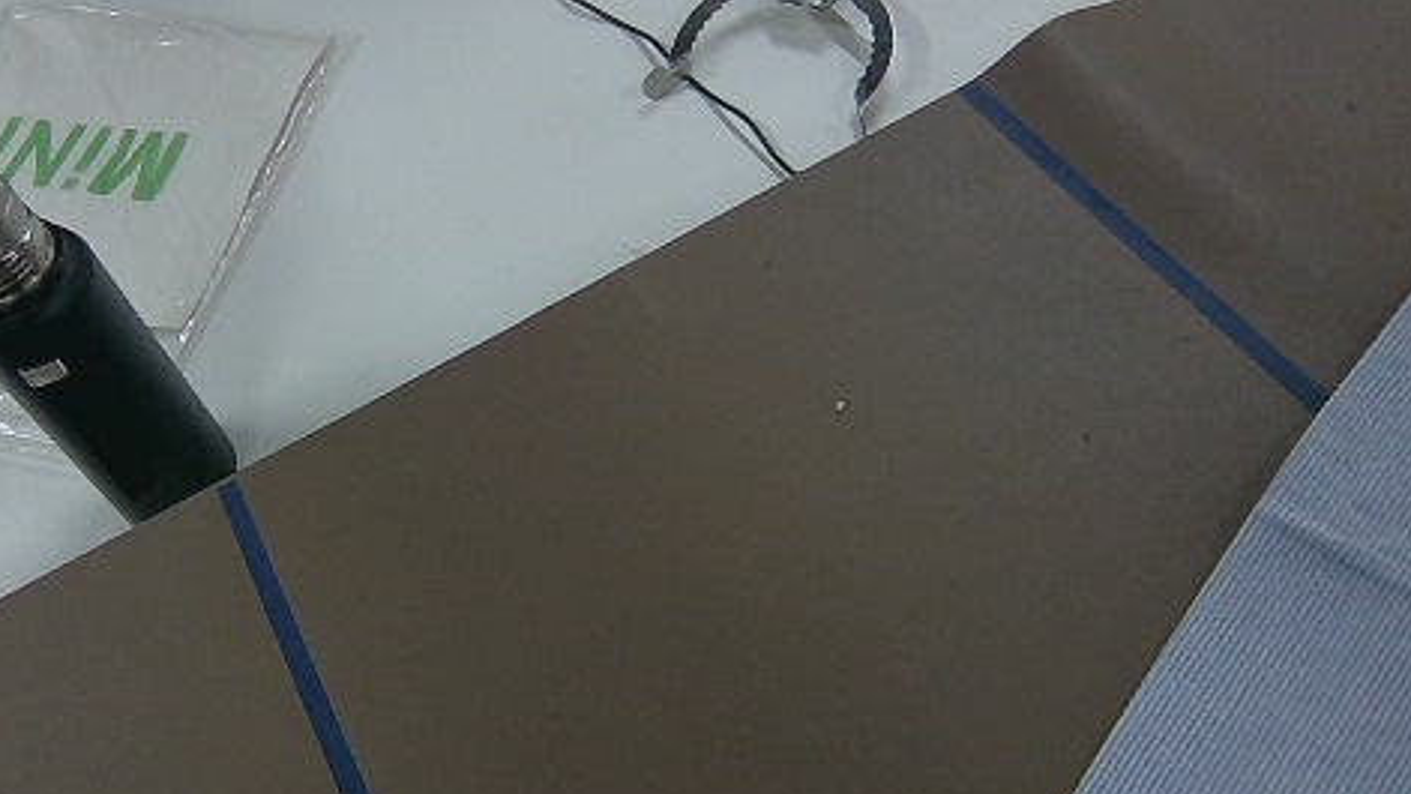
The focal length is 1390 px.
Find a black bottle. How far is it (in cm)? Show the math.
Pixel: (34, 307)
Edge pixels: (6, 386), (124, 300)
Size in the image = sqrt((124 - 6)**2 + (386 - 300)**2) = 146 px
Actual size ~ 6.5 cm
Depth = focal length * actual size / size in the image = 1390 * 6.5 / 146 = 61.9 cm
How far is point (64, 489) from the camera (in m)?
0.789
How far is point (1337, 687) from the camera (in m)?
0.482
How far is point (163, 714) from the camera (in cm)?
58.1
